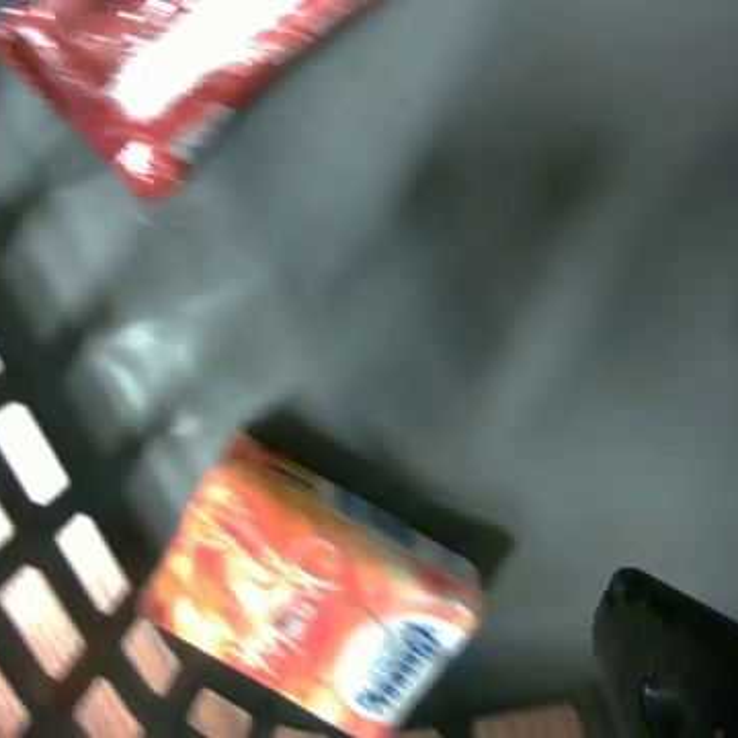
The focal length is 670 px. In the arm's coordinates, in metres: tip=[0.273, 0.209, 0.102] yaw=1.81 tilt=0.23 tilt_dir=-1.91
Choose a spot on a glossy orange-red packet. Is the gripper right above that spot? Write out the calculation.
Glossy orange-red packet: pixel (310, 603)
Where the gripper would land: (331, 399)
Offset right in the image ≈ 0.000 m
Offset up in the image ≈ -0.042 m
Image right, in the arm's axes = (cos(yaw), sin(yaw)) = (cos(1.81), sin(1.81)) = (-0.237, 0.972)
Image up, in the arm's axes = (-sin(yaw), cos(yaw)) = (-0.972, -0.237)
Move = offset right · image right + offset up · image up = 0.000 · (-0.237, 0.972) + (-0.042) · (-0.972, -0.237) = (0.041, 0.010) m
Goal = tip + move = (0.273, 0.209) + (0.041, 0.010) = (0.314, 0.219) m
Length of the move = √(0.041² + 0.010²) = 0.042 m
Lined up (within 0.02 m)? 0.042 ≥ 0.02, so no
